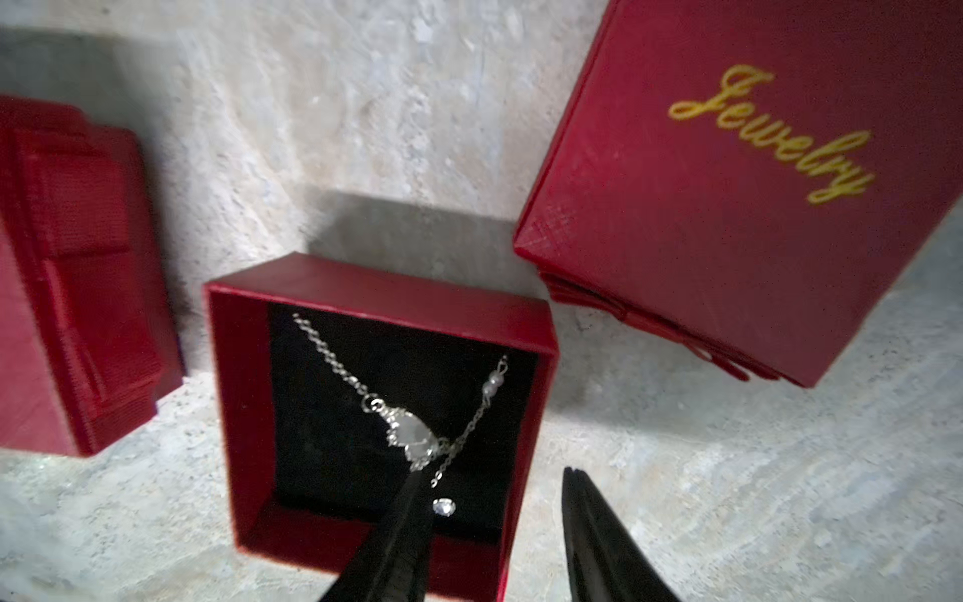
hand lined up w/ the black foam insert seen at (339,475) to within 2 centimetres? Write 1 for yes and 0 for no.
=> 0
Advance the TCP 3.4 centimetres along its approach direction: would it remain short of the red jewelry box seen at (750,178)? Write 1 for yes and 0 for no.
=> 0
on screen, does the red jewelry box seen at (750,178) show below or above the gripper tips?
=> above
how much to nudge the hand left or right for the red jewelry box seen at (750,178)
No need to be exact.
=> 0.06 metres right
